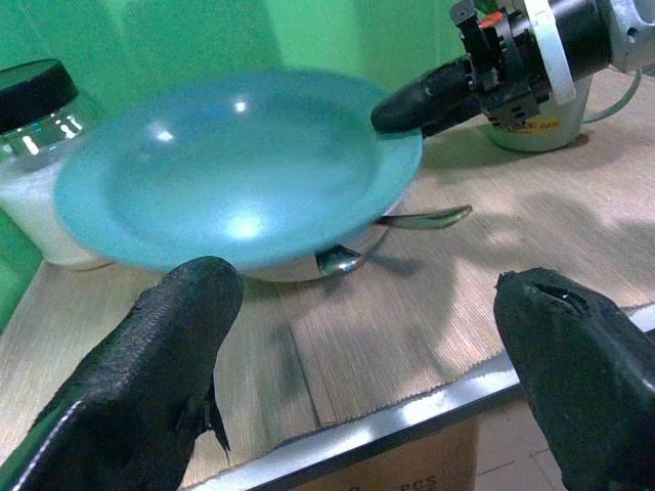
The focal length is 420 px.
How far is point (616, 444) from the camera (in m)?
0.061
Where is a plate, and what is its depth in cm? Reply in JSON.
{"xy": [253, 169], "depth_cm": 28.4}
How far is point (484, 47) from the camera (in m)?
0.228
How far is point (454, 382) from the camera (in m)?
0.219
